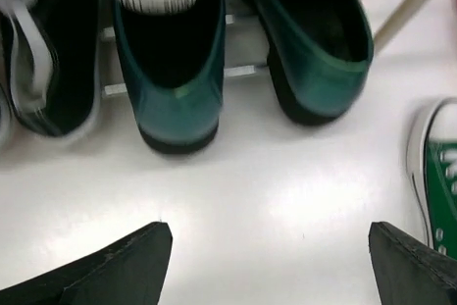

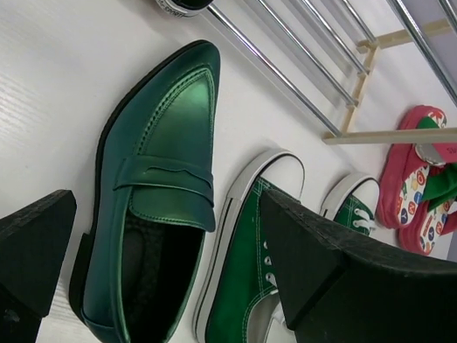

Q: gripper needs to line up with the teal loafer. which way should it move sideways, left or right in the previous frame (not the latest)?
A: right
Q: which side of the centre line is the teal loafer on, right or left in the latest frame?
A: left
